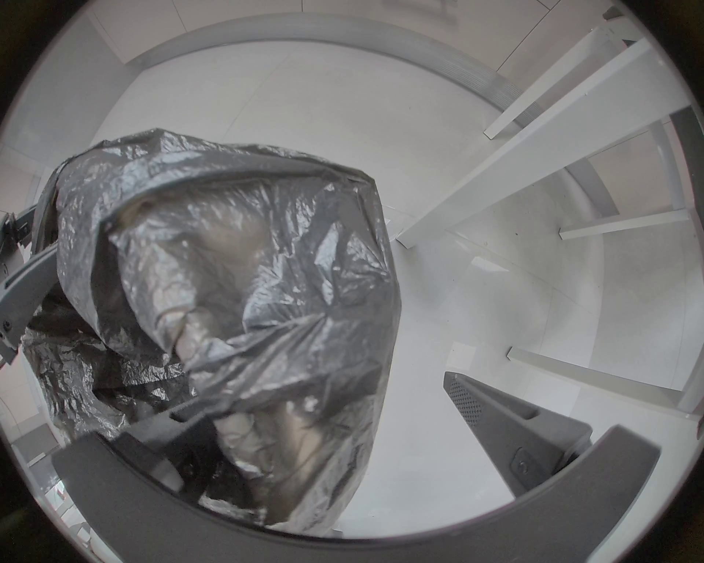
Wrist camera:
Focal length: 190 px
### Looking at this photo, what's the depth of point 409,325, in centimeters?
Maybe 29.3 cm.

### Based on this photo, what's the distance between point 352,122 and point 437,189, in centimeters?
Looks like 19.9 cm.

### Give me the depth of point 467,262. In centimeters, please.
30.7 cm, roughly.

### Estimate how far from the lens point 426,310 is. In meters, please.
0.297 m or so.

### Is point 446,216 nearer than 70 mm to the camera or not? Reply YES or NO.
NO

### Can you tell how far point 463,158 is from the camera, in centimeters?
Somewhere near 31.0 cm.

